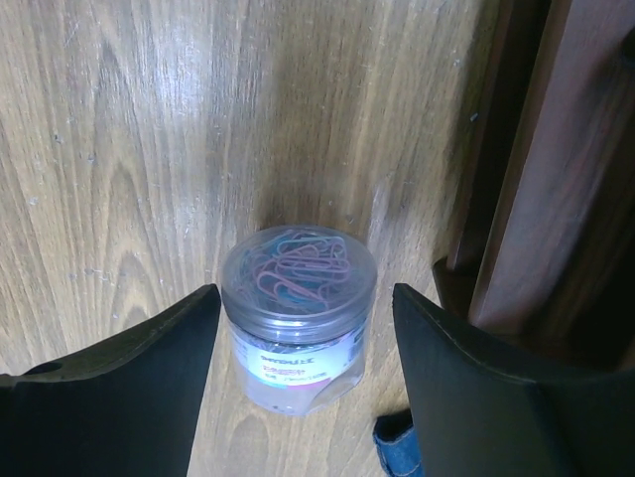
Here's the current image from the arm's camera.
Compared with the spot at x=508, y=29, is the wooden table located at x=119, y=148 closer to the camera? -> No
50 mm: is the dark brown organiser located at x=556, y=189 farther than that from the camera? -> Yes
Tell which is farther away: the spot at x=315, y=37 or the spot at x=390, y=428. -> The spot at x=390, y=428 is further.
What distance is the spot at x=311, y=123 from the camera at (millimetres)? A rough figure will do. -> It's 148 mm away.
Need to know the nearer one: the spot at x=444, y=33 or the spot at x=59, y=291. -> Closer: the spot at x=444, y=33
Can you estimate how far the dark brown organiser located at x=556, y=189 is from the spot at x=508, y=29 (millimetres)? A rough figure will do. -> It comes to 58 mm.
